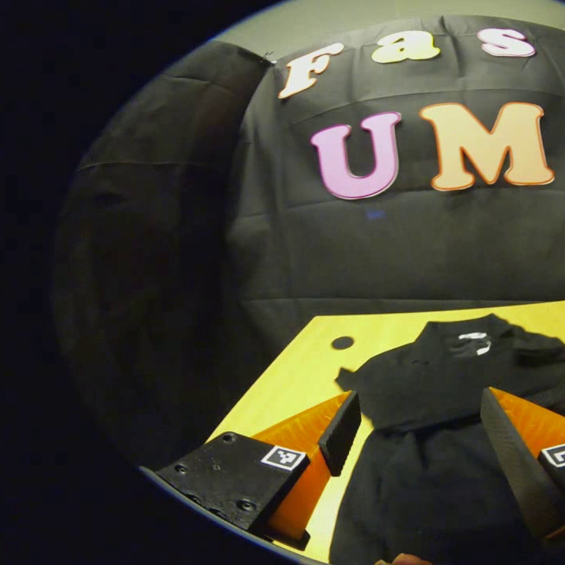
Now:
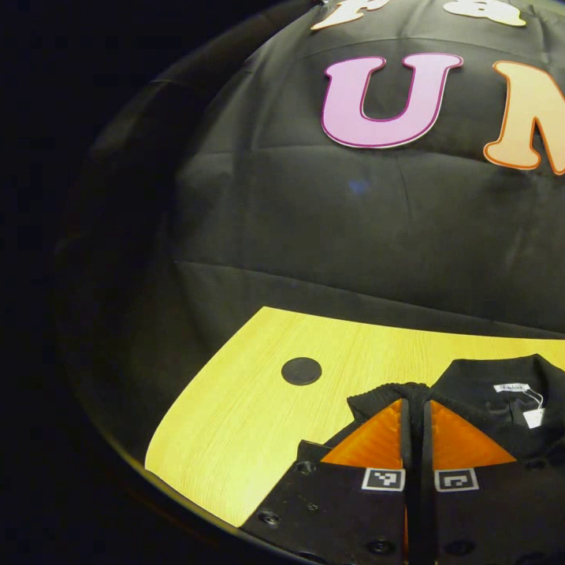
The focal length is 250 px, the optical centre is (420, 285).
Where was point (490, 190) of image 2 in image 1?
[448, 208]
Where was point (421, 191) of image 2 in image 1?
[402, 220]
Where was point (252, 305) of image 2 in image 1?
[305, 321]
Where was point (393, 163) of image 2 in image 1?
[380, 205]
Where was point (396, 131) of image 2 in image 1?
[375, 182]
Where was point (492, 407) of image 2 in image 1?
[453, 347]
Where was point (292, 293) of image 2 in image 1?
[334, 306]
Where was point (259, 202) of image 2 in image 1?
[296, 247]
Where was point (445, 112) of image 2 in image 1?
[401, 160]
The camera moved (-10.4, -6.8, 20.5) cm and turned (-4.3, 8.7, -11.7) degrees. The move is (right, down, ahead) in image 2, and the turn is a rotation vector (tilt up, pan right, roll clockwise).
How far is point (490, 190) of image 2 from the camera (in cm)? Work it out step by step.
Match in image 1: (448, 208)
Lens distortion: too large to triangulate
Depth by eye ≈ 42.3 cm
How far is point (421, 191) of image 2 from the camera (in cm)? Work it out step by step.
Match in image 1: (402, 220)
Lens distortion: too large to triangulate
Depth by eye ≈ 43.7 cm
